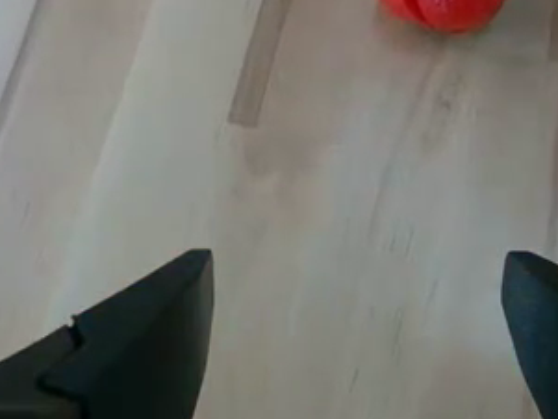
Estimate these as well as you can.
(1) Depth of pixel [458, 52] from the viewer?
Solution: The camera is 0.215 meters from pixel [458, 52].
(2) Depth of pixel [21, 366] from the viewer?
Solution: The camera is 0.067 meters from pixel [21, 366].
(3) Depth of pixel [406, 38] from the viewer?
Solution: The camera is 0.220 meters from pixel [406, 38].
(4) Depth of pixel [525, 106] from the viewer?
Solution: The camera is 0.207 meters from pixel [525, 106].
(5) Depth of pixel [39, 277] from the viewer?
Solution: The camera is 0.224 meters from pixel [39, 277].
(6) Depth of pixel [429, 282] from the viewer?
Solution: The camera is 0.200 meters from pixel [429, 282].
